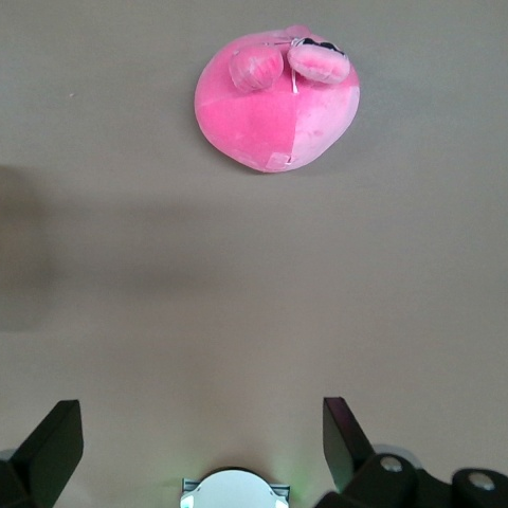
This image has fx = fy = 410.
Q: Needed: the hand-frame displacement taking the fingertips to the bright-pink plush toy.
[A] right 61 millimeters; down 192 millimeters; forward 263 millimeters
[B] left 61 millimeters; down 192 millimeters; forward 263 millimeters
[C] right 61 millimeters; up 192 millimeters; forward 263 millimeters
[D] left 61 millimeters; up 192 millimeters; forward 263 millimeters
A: C
